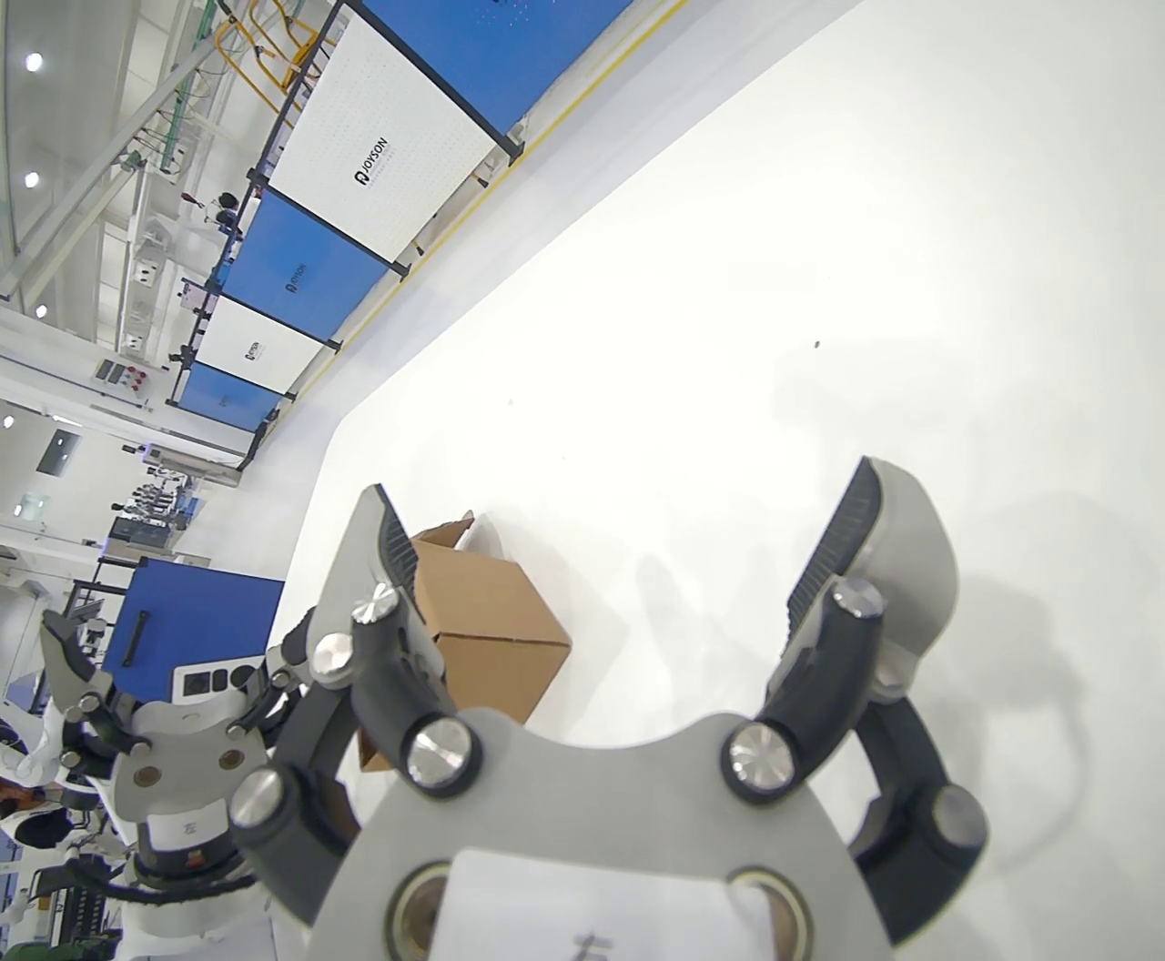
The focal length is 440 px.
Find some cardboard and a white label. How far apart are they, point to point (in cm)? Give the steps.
Cardboard: pixel (499, 639), depth ≈ 20.5 cm
White label: pixel (503, 909), depth ≈ 4.4 cm
Gap in the image plane ≈ 4.9 cm
Depth gap = 20.5 - 4.4 = 16.1 cm
Total distance = sqrt(gap in the image plane^2 + depth gap^2) = sqrt(4.9^2 + 16.1^2) = 16.8 cm
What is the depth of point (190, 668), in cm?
29.6
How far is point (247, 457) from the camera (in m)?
4.79
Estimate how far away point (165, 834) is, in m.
0.20
